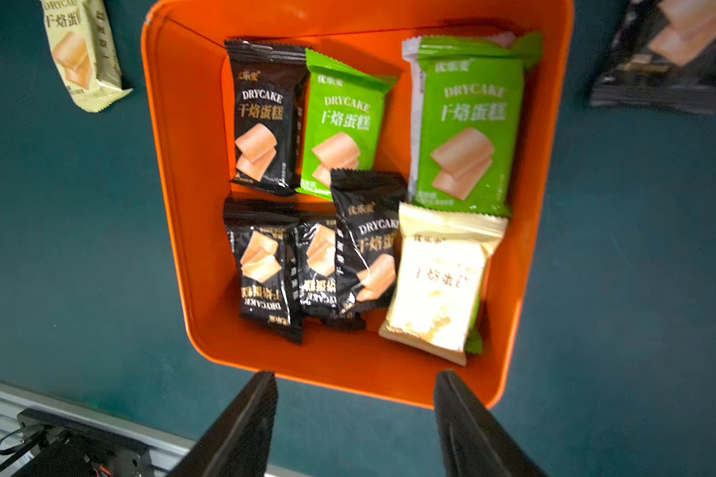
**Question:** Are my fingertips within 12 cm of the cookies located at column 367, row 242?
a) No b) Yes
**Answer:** b

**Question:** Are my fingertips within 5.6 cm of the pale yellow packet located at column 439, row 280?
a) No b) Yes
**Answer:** a

